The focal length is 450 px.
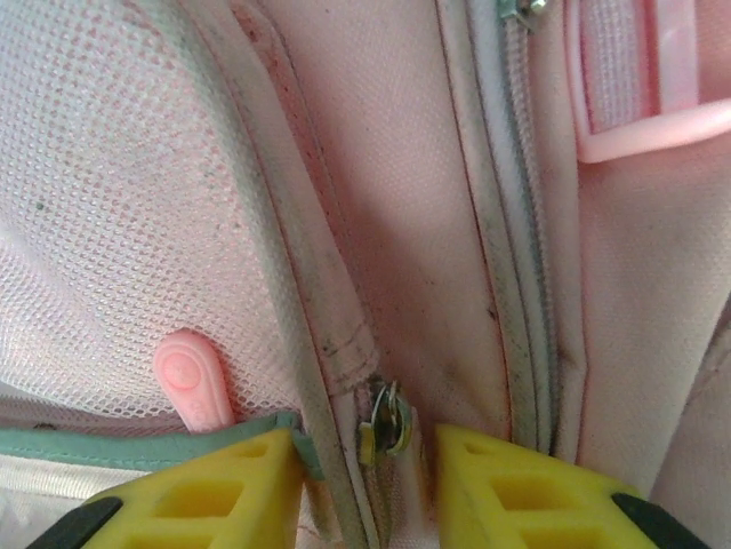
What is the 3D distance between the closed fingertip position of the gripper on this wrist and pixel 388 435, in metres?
0.01

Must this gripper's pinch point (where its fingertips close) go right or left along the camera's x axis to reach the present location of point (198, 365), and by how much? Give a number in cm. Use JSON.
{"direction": "left", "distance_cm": 3.0}

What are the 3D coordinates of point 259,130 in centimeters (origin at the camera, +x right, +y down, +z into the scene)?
(-1.6, -2.2, 6.6)

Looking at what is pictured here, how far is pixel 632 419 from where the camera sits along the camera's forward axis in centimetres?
8.0

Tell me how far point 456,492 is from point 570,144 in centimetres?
6.0

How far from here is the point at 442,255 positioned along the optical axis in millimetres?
83

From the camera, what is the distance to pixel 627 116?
7.0cm

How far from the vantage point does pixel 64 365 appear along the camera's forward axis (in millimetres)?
88

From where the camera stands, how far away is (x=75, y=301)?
0.257ft

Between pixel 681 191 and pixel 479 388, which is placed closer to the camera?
pixel 681 191

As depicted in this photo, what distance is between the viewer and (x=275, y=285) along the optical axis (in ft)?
0.23

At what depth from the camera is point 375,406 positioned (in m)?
0.08

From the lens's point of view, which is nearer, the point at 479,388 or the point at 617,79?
the point at 617,79

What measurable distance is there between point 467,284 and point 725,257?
0.130 ft

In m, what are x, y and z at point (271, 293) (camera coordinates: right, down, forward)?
(-0.015, 0.002, 0.071)

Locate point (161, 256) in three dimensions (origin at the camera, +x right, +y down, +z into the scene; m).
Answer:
(-0.033, -0.004, 0.072)

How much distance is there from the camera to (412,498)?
0.293 feet

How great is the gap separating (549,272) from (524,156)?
21 mm

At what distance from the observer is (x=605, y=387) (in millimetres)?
82

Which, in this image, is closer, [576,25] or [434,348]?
[576,25]

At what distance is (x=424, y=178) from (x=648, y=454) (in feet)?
0.21

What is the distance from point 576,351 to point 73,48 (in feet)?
0.30

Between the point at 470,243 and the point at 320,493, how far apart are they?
5.6cm

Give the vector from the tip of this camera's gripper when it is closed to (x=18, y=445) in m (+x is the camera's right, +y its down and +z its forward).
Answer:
(-0.075, 0.000, 0.002)
